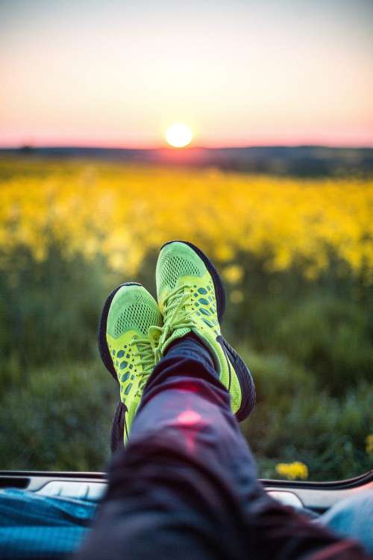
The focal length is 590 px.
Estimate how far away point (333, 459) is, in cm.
95.2
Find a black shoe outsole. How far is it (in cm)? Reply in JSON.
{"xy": [227, 347], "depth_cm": 88.2}
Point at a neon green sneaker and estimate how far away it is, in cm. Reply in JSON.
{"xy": [201, 316], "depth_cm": 88.3}
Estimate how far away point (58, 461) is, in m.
1.004
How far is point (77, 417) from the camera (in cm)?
109.5
